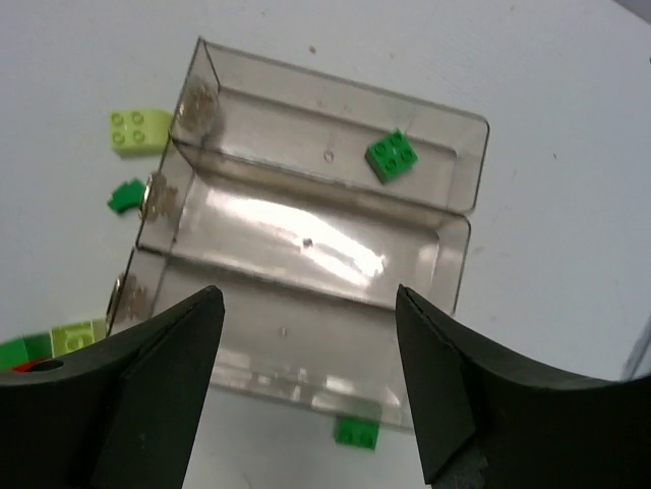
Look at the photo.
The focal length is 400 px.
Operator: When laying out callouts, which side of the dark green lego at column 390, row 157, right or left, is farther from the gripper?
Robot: right
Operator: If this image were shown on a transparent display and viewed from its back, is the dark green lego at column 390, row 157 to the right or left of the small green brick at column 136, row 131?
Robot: left
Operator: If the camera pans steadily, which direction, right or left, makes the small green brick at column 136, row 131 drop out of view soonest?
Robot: right
